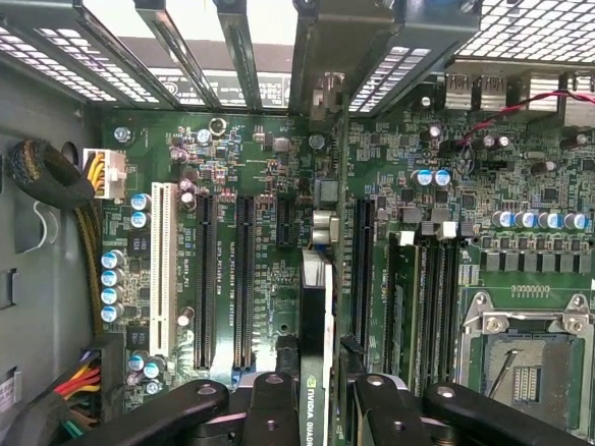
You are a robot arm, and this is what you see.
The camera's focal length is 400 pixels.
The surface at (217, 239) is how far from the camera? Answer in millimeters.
Roughly 210 mm.
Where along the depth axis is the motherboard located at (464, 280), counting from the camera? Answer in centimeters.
The camera is 21.6 cm from the motherboard located at (464, 280).
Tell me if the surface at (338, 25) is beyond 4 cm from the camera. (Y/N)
Y
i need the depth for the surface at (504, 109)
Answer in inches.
The camera is 7.1 in from the surface at (504, 109).
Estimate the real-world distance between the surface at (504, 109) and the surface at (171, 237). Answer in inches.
Around 6.7 in.
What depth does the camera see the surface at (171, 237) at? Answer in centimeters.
Depth: 20.1 cm.
